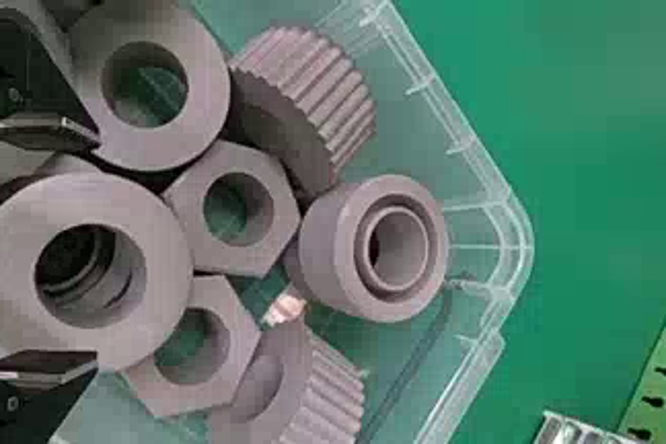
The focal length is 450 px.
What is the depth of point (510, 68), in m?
0.510
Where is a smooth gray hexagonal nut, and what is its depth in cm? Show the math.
Position in the image: (196, 385)
Edges: (155, 416), (240, 303)
Size in the image = sqrt((240 - 155)^2 + (416 - 303)^2) = 141 px
True size: about 8.8 cm
Distance from the camera = focal length * true size / size in the image = 450 * 8.8 / 141 = 28.1 cm
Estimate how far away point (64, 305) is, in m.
0.248
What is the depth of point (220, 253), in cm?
28.9
